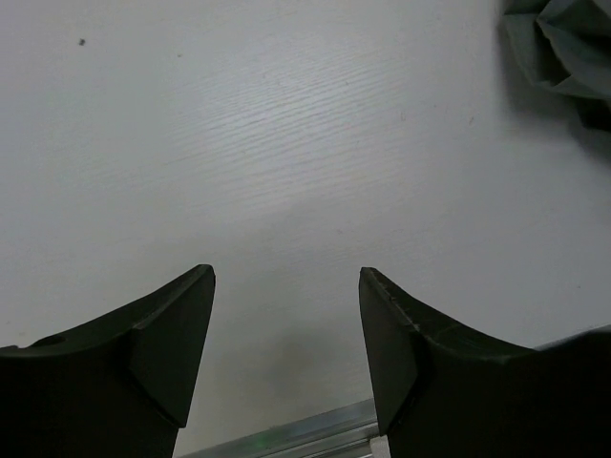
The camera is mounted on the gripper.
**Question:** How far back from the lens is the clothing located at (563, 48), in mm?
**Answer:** Estimated at 258 mm.

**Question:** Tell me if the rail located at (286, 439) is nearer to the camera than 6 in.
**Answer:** No.

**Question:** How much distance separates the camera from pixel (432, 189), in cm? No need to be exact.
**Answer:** It's roughly 28 cm from the lens.

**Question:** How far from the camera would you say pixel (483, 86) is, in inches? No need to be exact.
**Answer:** It's 11 in away.

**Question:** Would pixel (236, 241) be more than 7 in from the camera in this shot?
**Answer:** Yes.

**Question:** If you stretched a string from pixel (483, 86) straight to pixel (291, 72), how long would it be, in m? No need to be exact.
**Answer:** I get 0.14 m.

